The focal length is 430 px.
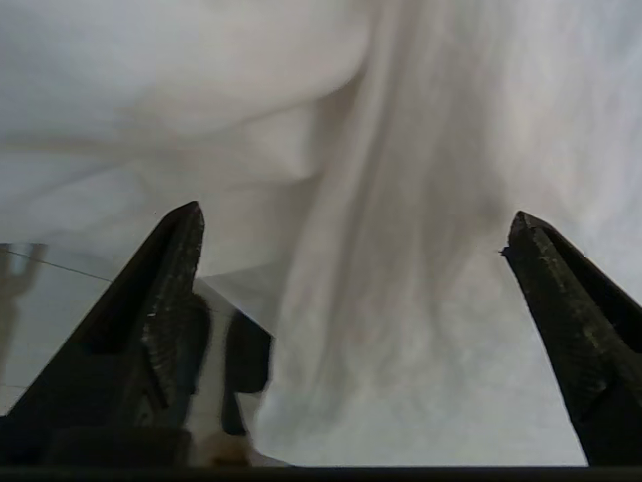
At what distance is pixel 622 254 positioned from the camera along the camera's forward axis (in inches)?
5.64

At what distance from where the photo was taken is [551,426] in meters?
0.180

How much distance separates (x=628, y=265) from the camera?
145 mm

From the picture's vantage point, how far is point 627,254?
5.66 inches

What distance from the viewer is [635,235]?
0.465 ft
